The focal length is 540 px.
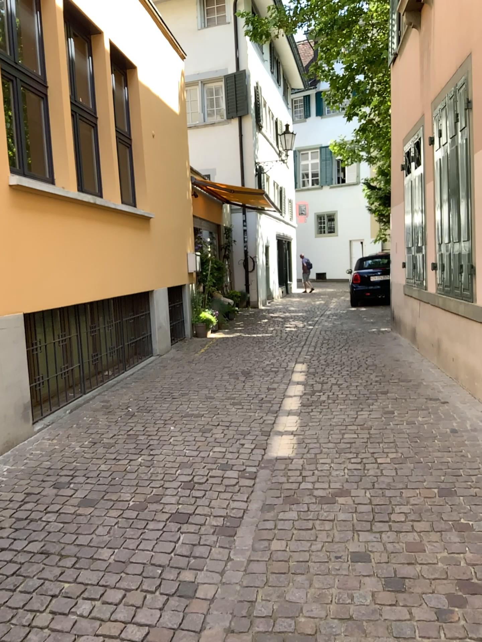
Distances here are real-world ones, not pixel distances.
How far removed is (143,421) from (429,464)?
2.37 meters

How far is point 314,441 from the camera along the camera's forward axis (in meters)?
4.09

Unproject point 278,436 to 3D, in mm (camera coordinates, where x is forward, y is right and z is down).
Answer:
(4242, 289, 925)

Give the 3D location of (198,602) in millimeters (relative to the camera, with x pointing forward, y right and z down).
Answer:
(2262, -183, 1189)

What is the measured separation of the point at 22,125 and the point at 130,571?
350cm

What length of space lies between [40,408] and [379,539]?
333cm

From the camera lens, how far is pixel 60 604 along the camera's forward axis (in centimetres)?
227

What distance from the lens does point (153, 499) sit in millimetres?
3219

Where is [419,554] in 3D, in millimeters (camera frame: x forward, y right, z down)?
(2496, 822, 1091)

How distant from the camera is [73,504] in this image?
317 cm

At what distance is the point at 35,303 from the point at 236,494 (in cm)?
240

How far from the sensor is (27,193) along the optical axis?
4410 millimetres

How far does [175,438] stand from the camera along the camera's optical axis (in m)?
4.23

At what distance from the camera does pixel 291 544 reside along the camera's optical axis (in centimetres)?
267

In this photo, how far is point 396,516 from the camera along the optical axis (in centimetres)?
285

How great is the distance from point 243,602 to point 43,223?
3.49m

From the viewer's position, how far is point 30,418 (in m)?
4.40
